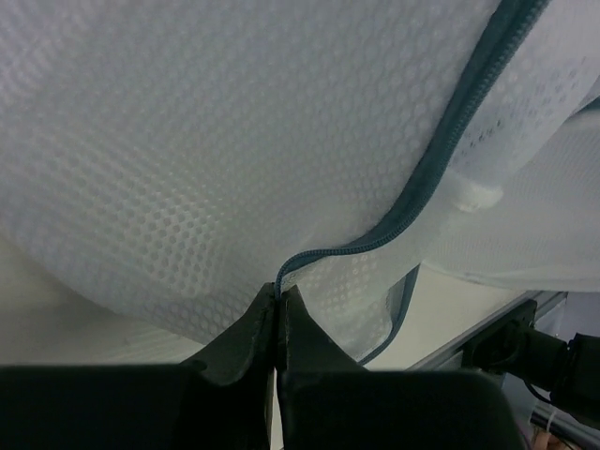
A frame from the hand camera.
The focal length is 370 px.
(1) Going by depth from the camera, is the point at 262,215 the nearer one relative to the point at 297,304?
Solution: no
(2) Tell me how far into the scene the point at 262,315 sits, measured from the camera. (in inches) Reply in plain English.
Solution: I'd estimate 4.1 in.
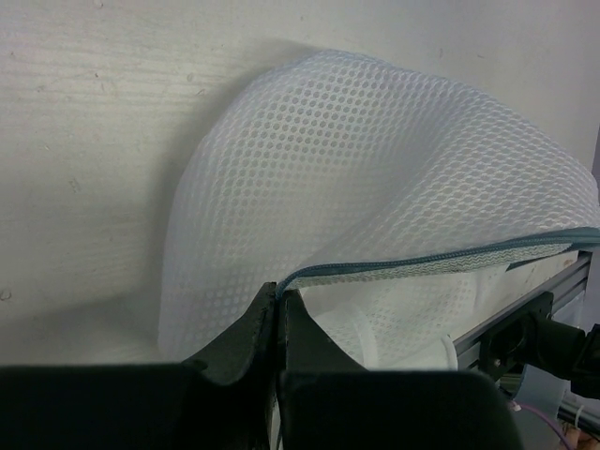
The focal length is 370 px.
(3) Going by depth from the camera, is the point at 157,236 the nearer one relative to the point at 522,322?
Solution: yes
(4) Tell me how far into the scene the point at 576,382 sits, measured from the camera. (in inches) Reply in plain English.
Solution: I'd estimate 16.4 in.
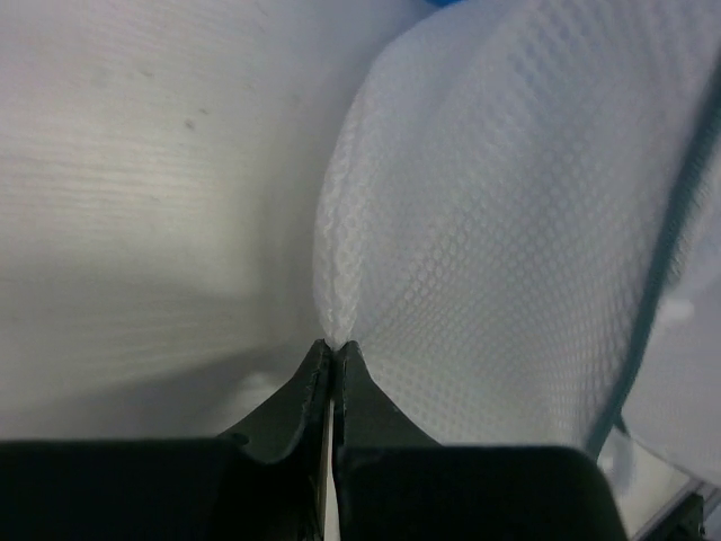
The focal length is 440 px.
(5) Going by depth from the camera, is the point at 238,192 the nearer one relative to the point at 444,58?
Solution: yes
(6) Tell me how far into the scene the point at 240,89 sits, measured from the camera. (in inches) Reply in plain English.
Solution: I'd estimate 5.7 in.
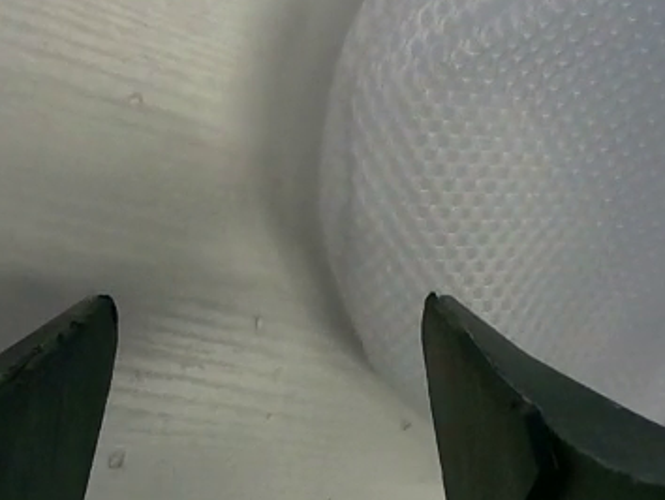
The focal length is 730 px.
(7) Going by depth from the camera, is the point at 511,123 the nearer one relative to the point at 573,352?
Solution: yes
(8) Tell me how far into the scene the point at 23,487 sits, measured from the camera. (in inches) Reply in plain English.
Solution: I'd estimate 3.9 in.
